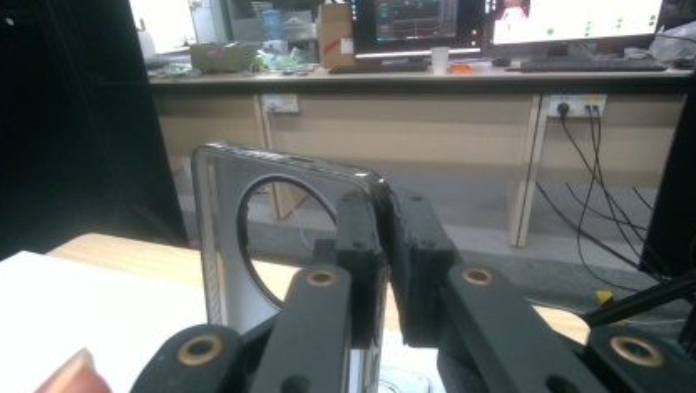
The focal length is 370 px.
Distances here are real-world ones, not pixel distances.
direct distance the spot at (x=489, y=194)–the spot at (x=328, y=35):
1251 mm.
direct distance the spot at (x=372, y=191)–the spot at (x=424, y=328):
38 mm.
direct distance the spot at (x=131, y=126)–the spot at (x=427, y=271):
1558 mm.
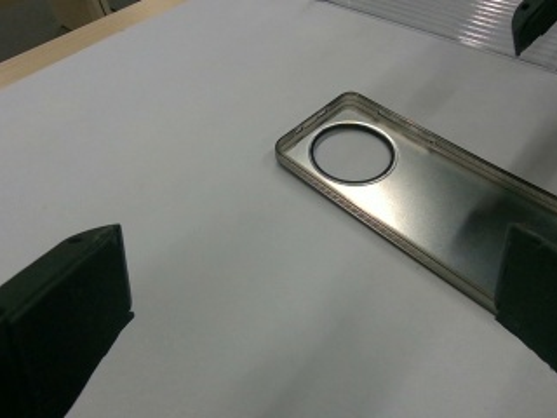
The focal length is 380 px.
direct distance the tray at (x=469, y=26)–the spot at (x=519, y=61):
58 mm.
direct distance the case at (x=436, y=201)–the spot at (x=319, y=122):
98 mm.
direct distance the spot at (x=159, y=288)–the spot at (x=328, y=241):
93 mm.
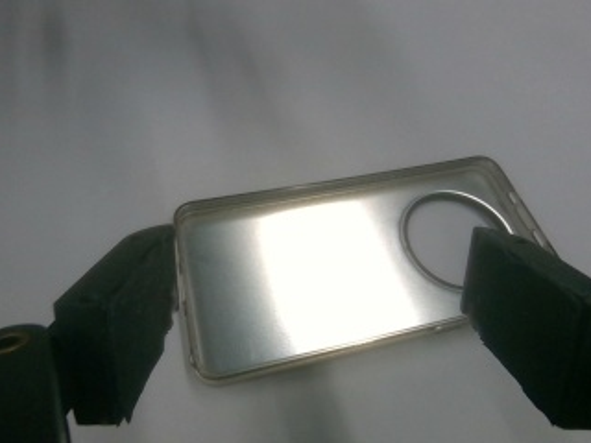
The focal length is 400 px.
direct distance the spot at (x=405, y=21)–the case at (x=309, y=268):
213 mm.
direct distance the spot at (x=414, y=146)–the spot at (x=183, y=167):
127 mm.
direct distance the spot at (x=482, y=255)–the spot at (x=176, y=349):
117 mm.
